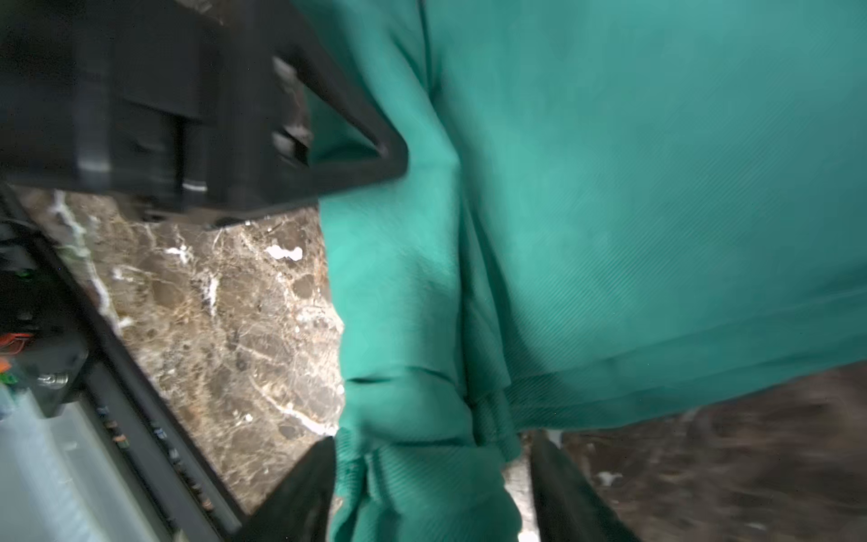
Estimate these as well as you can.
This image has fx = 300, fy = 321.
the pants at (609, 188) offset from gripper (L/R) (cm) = right: 7.3
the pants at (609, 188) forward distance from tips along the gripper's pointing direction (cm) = 6.4
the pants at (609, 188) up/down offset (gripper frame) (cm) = up: 6.2
